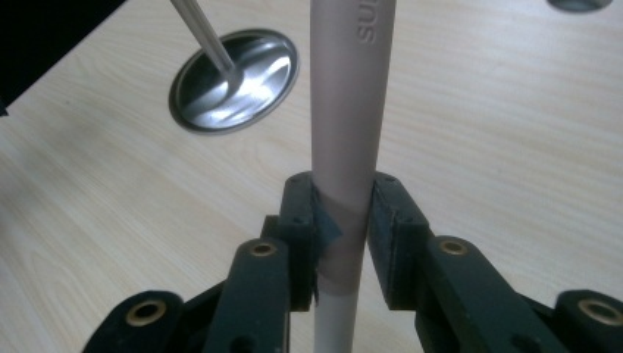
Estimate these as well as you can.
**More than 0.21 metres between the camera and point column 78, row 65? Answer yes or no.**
Yes

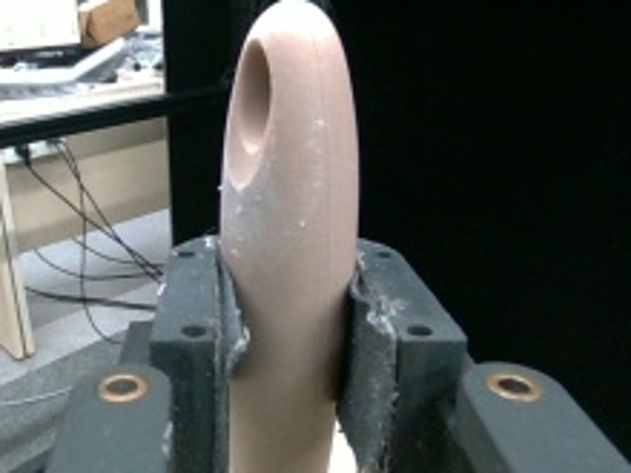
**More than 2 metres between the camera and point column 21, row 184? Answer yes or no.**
No

